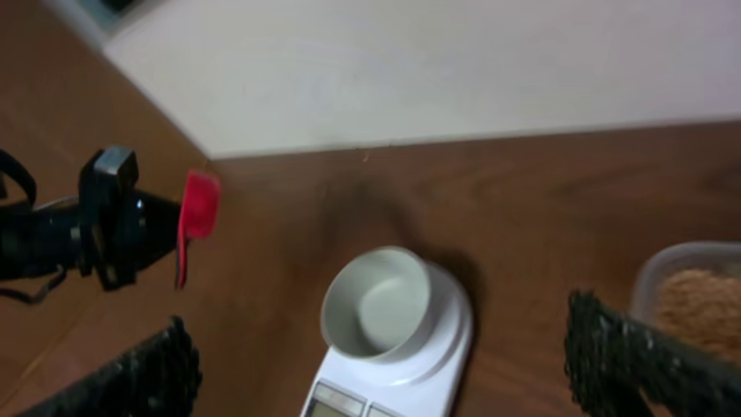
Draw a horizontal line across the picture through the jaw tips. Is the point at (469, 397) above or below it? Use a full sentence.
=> In the picture, the point at (469, 397) is below the jaw tips.
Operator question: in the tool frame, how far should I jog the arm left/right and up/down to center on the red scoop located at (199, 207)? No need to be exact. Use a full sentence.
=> The in-plane displacement from the gripper axis to the red scoop located at (199, 207) amounts to 15 centimetres to the left and 7 centimetres down.
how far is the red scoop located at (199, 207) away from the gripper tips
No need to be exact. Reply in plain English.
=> Straight-line range from the fingertips to the red scoop located at (199, 207): 29 centimetres.
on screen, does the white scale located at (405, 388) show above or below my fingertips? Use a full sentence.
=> The white scale located at (405, 388) appears below the fingertips in the image.
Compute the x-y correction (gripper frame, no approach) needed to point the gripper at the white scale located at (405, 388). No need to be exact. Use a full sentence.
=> The in-plane displacement from the gripper axis to the white scale located at (405, 388) amounts to 4 centimetres to the right and 24 centimetres down.
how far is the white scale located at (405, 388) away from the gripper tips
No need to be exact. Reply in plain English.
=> Straight-line range from the fingertips to the white scale located at (405, 388): 30 centimetres.
